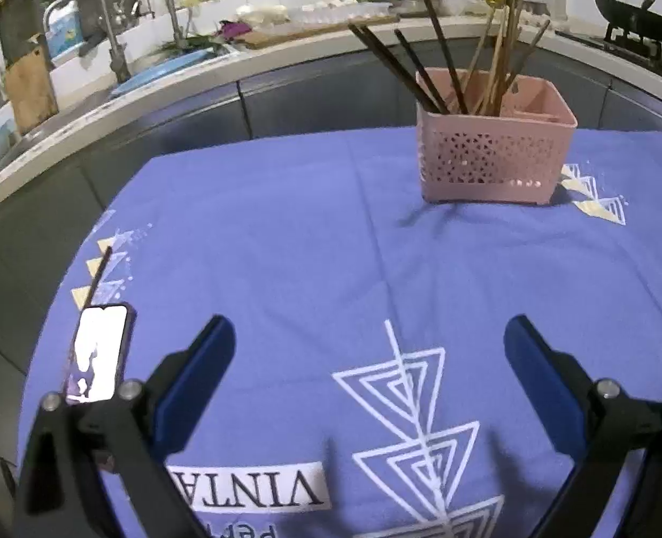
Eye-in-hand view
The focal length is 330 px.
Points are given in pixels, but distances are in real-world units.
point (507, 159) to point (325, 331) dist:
23.4 centimetres
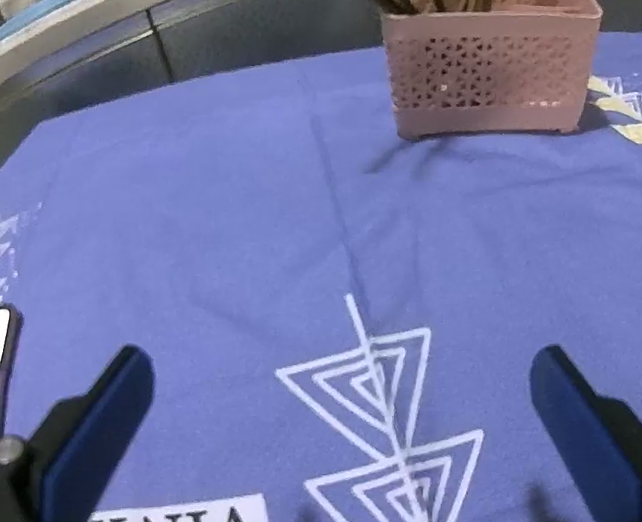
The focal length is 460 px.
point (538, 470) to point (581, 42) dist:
27.7 centimetres
